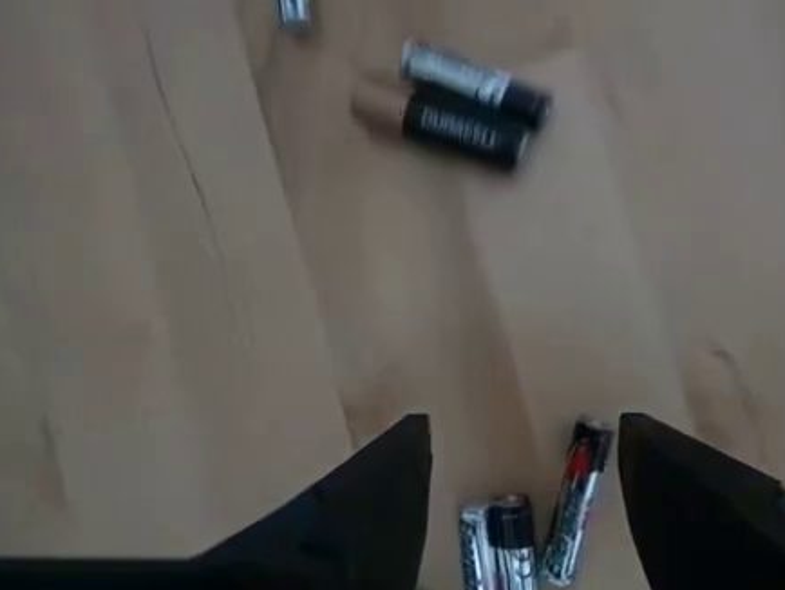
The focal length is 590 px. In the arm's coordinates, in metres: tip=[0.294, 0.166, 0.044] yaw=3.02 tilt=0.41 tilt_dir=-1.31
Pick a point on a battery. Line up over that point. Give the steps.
Battery: pixel (594, 435)
Where the gripper would land: (534, 402)
Error right in the image ≈ 0.015 m
Error up in the image ≈ -0.008 m
Image right, in the arm's axes = (cos(yaw), sin(yaw)) = (cos(3.02), sin(3.02)) = (-0.993, 0.121)
Image up, in the arm's axes = (-sin(yaw), cos(yaw)) = (-0.121, -0.993)
Move = error right * image right + error up * image up = 0.015 * (-0.993, 0.121) + (-0.008) * (-0.121, -0.993) = (-0.014, 0.010) m
Goal = tip + move = (0.294, 0.166) + (-0.014, 0.010) = (0.280, 0.176) m
Length of the move = sqrt((-0.014)^2 + 0.010^2) = 0.017 m
Lined up already (within 0.02 m)? 0.017 < 0.02, so yes
